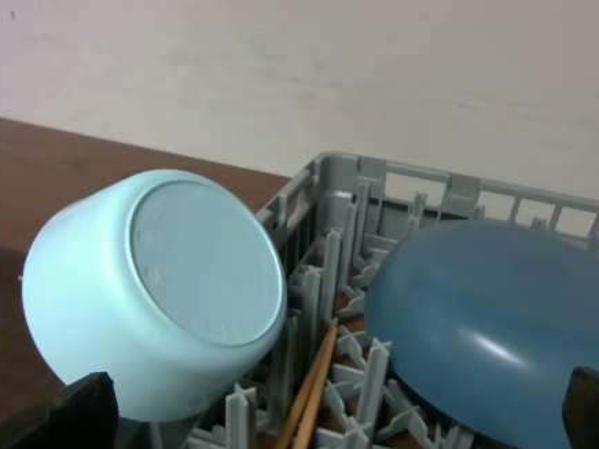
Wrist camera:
Query: If the camera rolled a full turn around its lens axis, which side of the image would the blue plate at (502, 308) be on, left or right?
Result: right
Query: If each half of the frame held a separate inventory, which half's inventory, right or left, would contain the white bowl at (154, 294)?
Result: left
Query: Turned upside down by a half turn, would the image show the blue plate at (502, 308) in its right half?
Result: no
